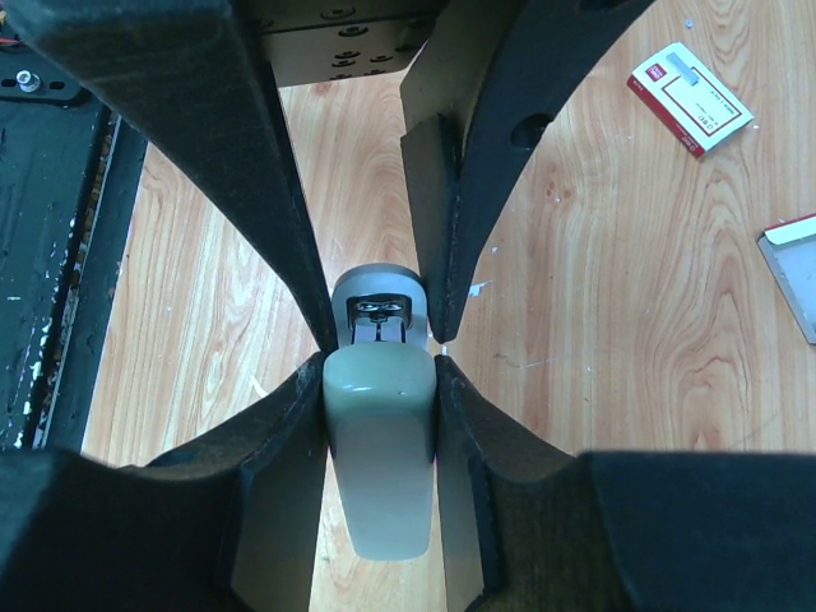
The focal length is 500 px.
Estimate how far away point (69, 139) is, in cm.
33.9
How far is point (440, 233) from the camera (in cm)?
12.2
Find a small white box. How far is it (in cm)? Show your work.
Location: (672, 82)
Endpoints: (649, 57), (725, 137)
Size in the image = √((725 - 649)² + (137 - 57)²) = 110 px
Actual size ≈ 6.9 cm
Depth = focal length · actual size / size in the image = 500 · 6.9 / 110 = 31.4 cm
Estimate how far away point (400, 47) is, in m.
0.117
